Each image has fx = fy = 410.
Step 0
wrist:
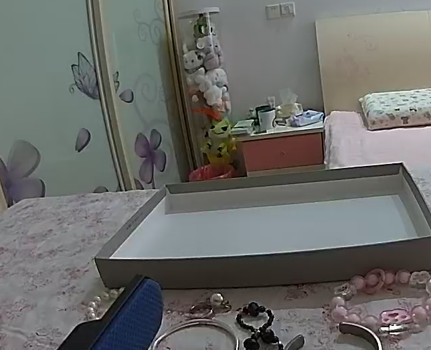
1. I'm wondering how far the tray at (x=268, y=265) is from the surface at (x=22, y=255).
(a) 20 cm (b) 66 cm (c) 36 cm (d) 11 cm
(c) 36 cm
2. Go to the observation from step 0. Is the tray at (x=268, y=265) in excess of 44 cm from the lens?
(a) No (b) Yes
(a) No
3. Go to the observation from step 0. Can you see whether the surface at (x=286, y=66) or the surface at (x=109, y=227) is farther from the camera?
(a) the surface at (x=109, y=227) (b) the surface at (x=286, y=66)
(b) the surface at (x=286, y=66)
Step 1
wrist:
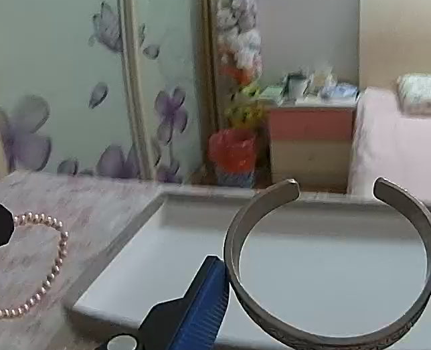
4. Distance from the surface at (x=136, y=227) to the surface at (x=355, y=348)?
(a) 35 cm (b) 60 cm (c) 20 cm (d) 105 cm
(a) 35 cm
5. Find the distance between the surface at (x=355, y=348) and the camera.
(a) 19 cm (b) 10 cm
(b) 10 cm
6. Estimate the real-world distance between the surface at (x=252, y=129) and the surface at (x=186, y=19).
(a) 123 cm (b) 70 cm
(b) 70 cm
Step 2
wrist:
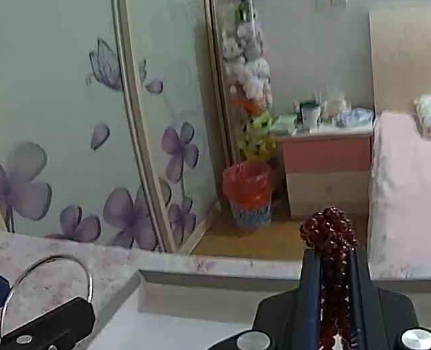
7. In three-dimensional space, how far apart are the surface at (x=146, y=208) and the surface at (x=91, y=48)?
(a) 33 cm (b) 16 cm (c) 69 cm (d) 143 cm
(c) 69 cm
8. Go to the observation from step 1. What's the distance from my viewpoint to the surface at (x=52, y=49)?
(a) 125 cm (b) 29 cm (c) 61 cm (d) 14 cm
(a) 125 cm
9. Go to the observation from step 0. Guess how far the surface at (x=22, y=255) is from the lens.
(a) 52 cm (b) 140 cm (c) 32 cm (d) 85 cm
(a) 52 cm
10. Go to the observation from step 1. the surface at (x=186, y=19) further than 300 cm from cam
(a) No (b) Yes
(a) No
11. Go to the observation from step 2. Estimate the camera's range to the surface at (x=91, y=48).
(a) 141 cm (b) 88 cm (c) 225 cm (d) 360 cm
(a) 141 cm
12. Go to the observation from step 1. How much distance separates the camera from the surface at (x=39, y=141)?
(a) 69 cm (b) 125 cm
(b) 125 cm
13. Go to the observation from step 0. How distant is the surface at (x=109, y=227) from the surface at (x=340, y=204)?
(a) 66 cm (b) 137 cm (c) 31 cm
(c) 31 cm
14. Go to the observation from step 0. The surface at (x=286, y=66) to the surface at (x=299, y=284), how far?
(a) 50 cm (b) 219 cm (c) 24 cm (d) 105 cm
(b) 219 cm
